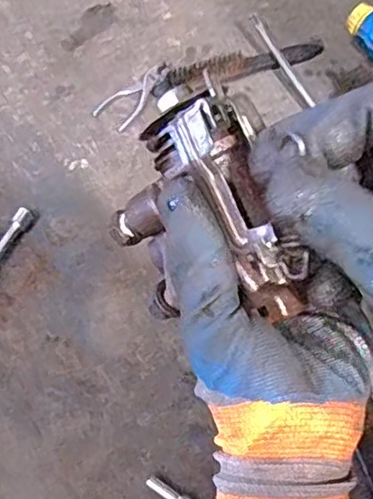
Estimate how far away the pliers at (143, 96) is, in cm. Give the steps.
Edges: (93, 115), (168, 65)
Real size parallel to the image plane ≈ 13.9 cm
Apparent size = √((168 - 93)² + (115 - 65)²) = 90 px
Focal length ≈ 590 px
Distance from the camera = focal length × real size / apparent size = 590 × 13.9 / 90 = 91.1 cm
